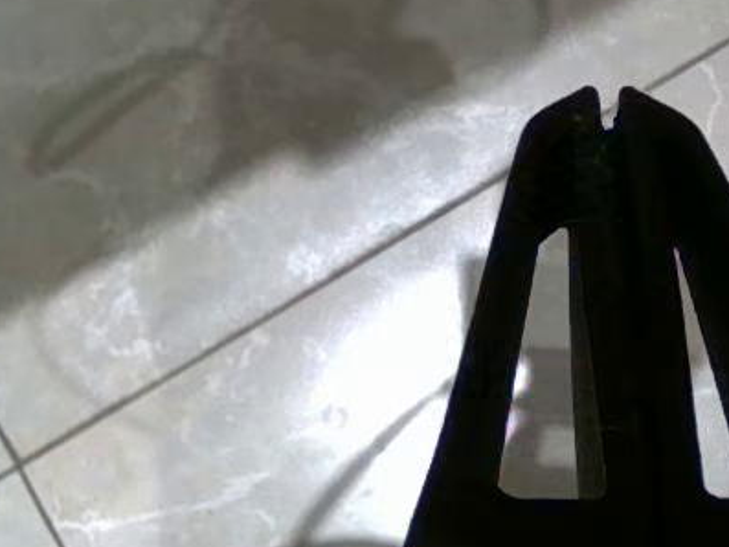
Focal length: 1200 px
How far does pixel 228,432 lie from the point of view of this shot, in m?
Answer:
0.683 meters from the camera.
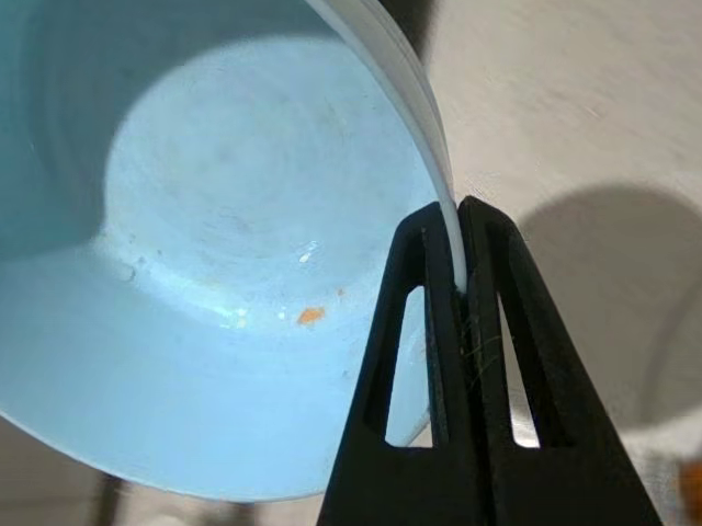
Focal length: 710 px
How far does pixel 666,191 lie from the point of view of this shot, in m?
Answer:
0.350 meters from the camera.
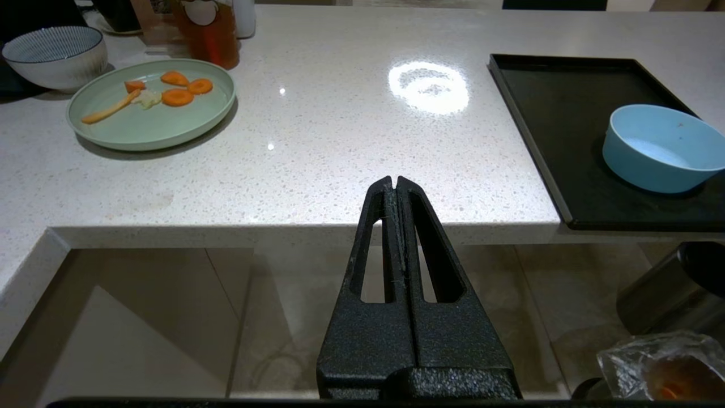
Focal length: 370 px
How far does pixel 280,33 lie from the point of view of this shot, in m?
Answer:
0.673 meters from the camera.
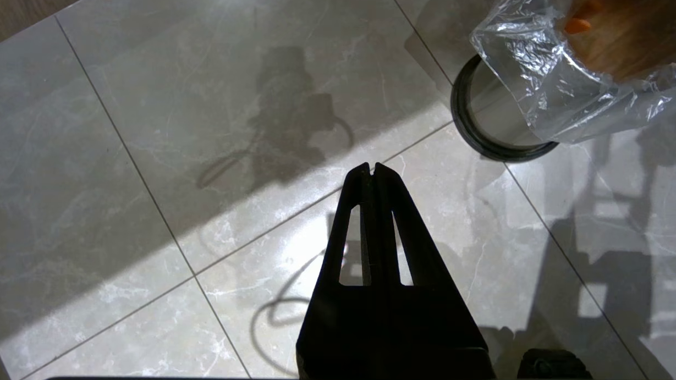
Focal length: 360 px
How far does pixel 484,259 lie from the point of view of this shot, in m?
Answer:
0.656 meters from the camera.
